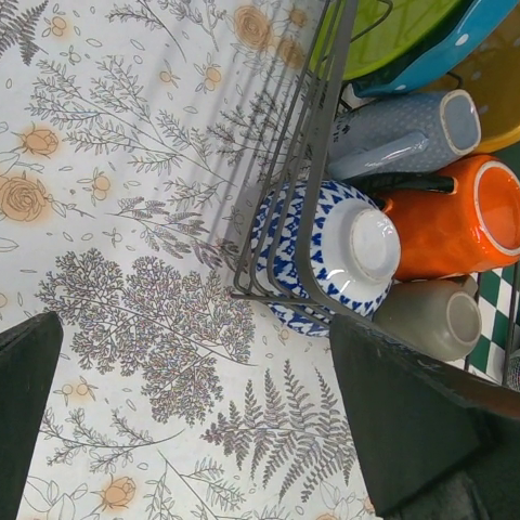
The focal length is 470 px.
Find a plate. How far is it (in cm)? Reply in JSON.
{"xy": [453, 40], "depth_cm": 27.7}
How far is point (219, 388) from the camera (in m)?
0.325
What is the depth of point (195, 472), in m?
0.308
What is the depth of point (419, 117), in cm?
31.1
